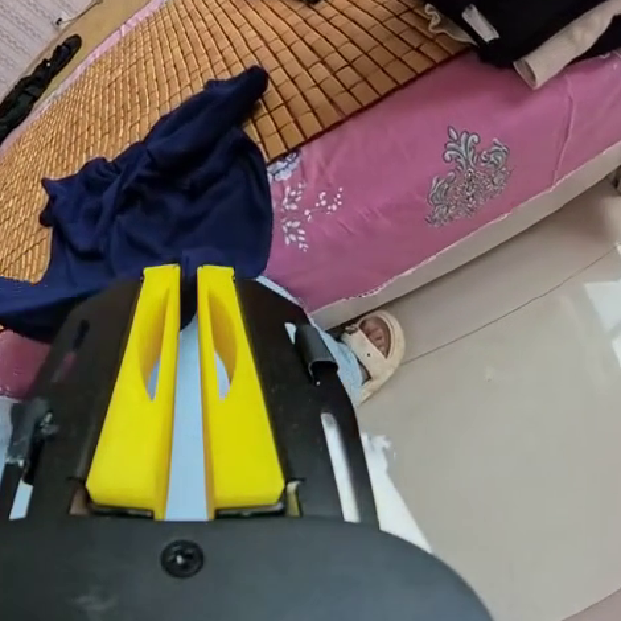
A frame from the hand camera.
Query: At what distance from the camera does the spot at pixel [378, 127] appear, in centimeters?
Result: around 35.7 cm
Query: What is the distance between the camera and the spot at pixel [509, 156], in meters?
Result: around 0.357 m
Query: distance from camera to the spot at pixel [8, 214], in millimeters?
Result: around 677 mm
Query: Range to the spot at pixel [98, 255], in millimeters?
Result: around 444 mm
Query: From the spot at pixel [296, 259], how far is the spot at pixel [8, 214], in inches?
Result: around 31.0 in
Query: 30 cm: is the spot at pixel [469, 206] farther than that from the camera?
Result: yes
